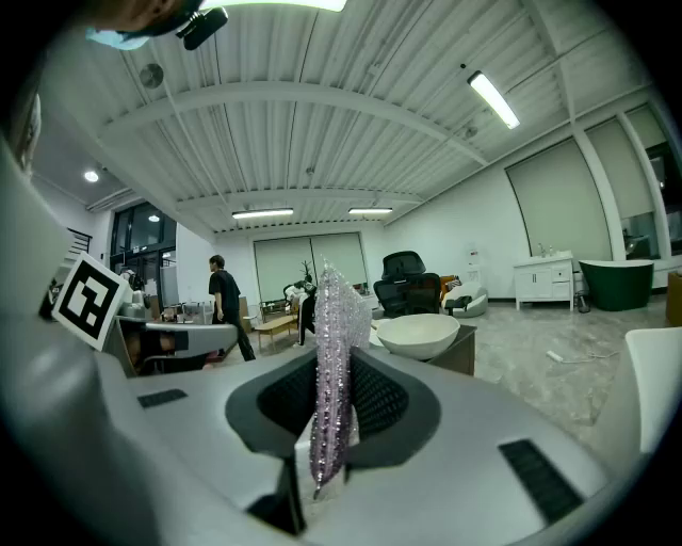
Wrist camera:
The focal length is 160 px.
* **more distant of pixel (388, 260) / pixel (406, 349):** pixel (388, 260)
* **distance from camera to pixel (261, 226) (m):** 4.31
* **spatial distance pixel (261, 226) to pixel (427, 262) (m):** 4.80
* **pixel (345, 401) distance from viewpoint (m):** 0.08
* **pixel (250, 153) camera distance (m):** 1.74
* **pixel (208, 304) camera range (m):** 3.45
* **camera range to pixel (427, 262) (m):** 4.08
